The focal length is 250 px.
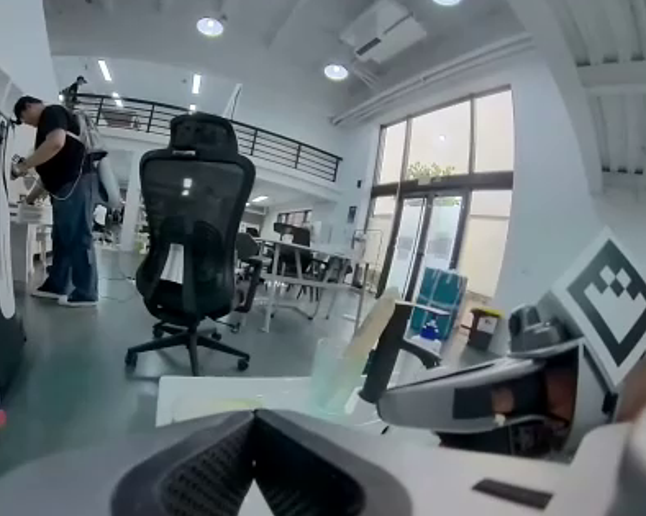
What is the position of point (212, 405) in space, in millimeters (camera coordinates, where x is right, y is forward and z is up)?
(-132, 255, -188)

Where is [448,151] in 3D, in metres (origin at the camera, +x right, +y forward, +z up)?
(2.556, 4.870, 2.120)

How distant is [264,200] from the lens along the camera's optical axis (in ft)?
19.32

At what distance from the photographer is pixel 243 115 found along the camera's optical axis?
5.26 metres

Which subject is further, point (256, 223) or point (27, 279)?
point (256, 223)

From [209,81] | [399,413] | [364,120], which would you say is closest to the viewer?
[399,413]

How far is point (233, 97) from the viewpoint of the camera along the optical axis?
500.5 cm

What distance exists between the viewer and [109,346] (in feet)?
2.96

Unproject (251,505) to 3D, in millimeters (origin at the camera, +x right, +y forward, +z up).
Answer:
(-46, 144, -211)

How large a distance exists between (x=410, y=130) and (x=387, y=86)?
1110mm

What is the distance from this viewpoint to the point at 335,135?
6.36 metres

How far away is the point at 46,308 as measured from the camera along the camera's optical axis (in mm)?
945

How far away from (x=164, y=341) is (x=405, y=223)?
524.7 centimetres

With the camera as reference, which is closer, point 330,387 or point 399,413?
point 399,413

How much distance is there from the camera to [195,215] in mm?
849

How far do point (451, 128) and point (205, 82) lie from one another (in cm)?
528.1

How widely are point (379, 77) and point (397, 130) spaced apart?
4.291 ft

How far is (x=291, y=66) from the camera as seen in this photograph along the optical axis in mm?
5287

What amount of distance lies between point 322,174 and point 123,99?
196.77 inches

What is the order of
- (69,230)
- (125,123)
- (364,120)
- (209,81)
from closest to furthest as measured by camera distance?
(69,230) → (125,123) → (209,81) → (364,120)

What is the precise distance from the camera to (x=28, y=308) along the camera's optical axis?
83.3 cm

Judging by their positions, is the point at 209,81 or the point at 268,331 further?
the point at 209,81

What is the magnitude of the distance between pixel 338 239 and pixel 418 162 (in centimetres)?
251.5
